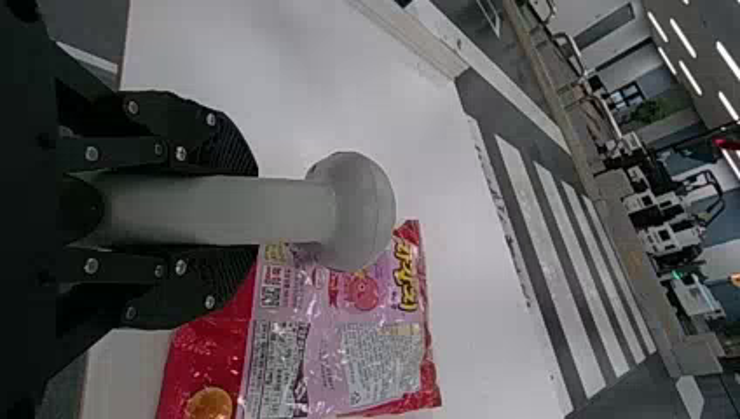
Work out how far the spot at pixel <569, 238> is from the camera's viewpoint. ~4.03 metres.
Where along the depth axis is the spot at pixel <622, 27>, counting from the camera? ~12.97 metres.
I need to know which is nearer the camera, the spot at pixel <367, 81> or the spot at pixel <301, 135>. The spot at pixel <301, 135>.
